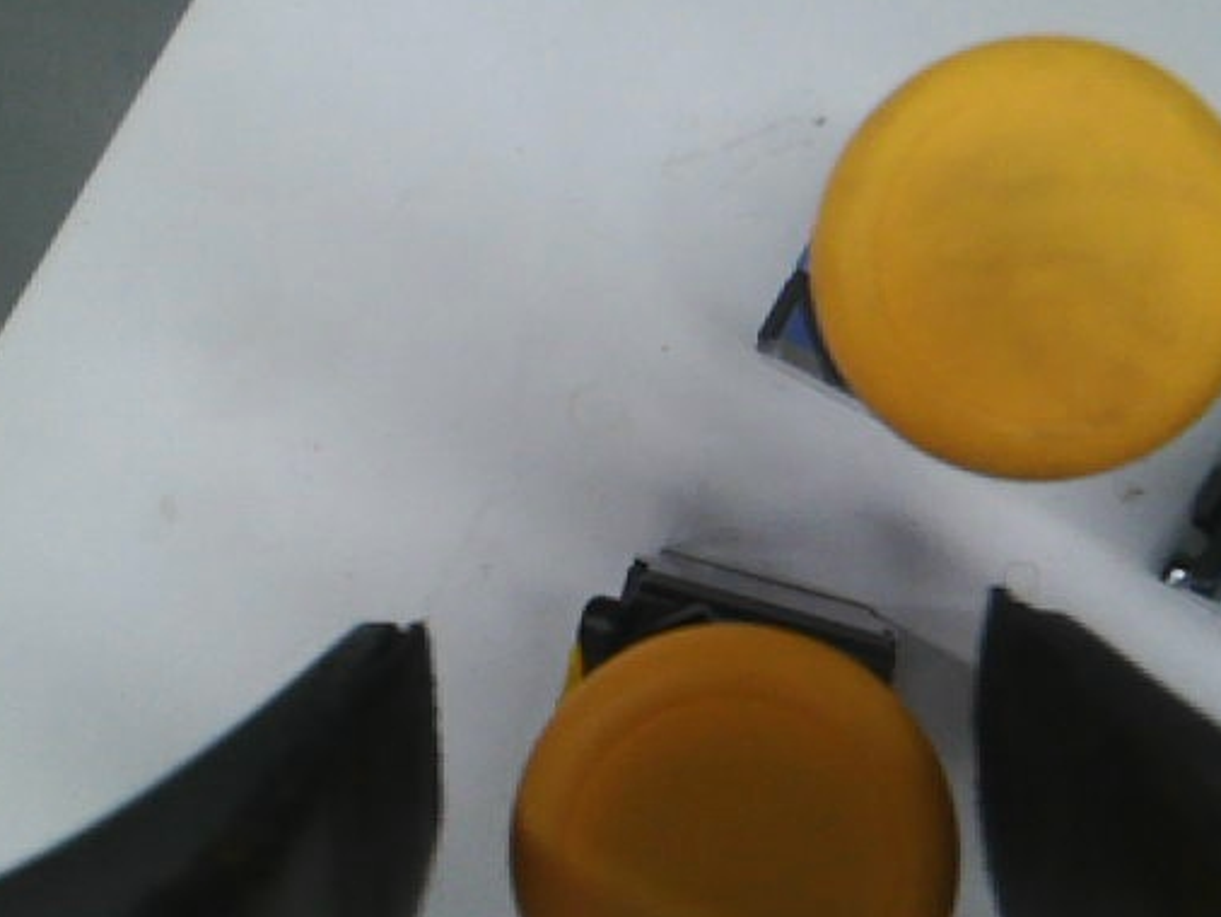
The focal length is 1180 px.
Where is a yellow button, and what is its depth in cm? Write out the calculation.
Location: (1041, 240)
Endpoints: (1038, 37), (1038, 476)
Size in pixels = 476 - 37 = 439 px
True size ≈ 3.8 cm
Depth = focal length × true size / size in pixels = 1180 × 3.8 / 439 = 10.2 cm
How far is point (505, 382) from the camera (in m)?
0.177
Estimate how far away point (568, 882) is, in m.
0.100
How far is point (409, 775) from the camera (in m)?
0.112
